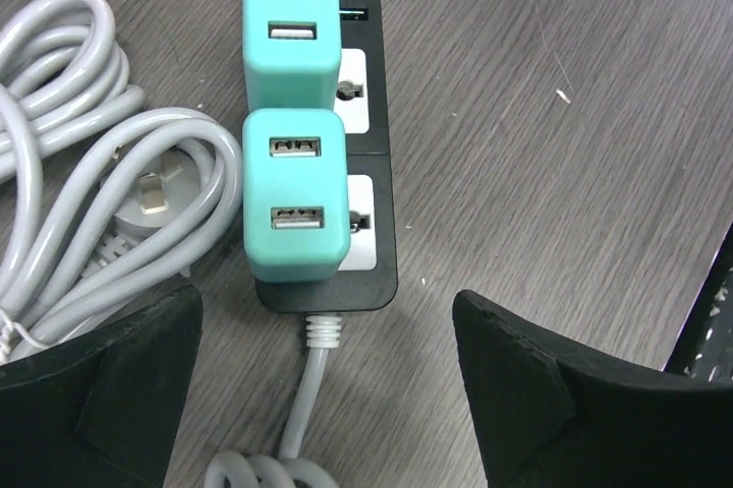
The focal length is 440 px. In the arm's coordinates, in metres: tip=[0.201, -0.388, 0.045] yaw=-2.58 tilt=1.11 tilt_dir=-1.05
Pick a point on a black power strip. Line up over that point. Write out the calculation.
Black power strip: pixel (356, 290)
Going straight down, the gripper lands at: (326, 299)
Gap right in the image ≈ 0.010 m
Gap up in the image ≈ 0.003 m
Image right, in the arm's axes = (cos(yaw), sin(yaw)) = (cos(-2.58), sin(-2.58)) = (-0.846, -0.533)
Image up, in the arm's axes = (-sin(yaw), cos(yaw)) = (0.533, -0.846)
Move = gap right · image right + gap up · image up = 0.010 · (-0.846, -0.533) + 0.003 · (0.533, -0.846) = (-0.007, -0.008) m
Target = tip + move = (0.201, -0.388) + (-0.007, -0.008) = (0.194, -0.396) m
Distance to move = √((-0.007)² + (-0.008)²) = 0.011 m
Lined up already (within 0.02 m)? 0.011 < 0.02, so yes
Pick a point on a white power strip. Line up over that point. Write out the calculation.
White power strip: pixel (353, 109)
Going straight down, the gripper lands at: (326, 299)
Gap right in the image ≈ 0.009 m
Gap up in the image ≈ 0.067 m
Image right, in the arm's axes = (cos(yaw), sin(yaw)) = (cos(-2.58), sin(-2.58)) = (-0.846, -0.533)
Image up, in the arm's axes = (-sin(yaw), cos(yaw)) = (0.533, -0.846)
Move = gap right · image right + gap up · image up = 0.009 · (-0.846, -0.533) + 0.067 · (0.533, -0.846) = (0.028, -0.061) m
Target = tip + move = (0.201, -0.388) + (0.028, -0.061) = (0.229, -0.449) m
Distance to move = √(0.028² + (-0.061)²) = 0.067 m
Lined up already (within 0.02 m)? 0.067 ≥ 0.02, so no
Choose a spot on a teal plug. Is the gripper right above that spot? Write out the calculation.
Teal plug: pixel (296, 187)
Going straight down, the gripper lands at: (326, 299)
Gap right in the image ≈ -0.011 m
Gap up in the image ≈ 0.021 m
Image right, in the arm's axes = (cos(yaw), sin(yaw)) = (cos(-2.58), sin(-2.58)) = (-0.846, -0.533)
Image up, in the arm's axes = (-sin(yaw), cos(yaw)) = (0.533, -0.846)
Move = gap right · image right + gap up · image up = -0.011 · (-0.846, -0.533) + 0.021 · (0.533, -0.846) = (0.020, -0.012) m
Target = tip + move = (0.201, -0.388) + (0.020, -0.012) = (0.221, -0.400) m
Distance to move = √(0.020² + (-0.012)²) = 0.023 m
Lined up (within 0.02 m)? 0.023 ≥ 0.02, so no
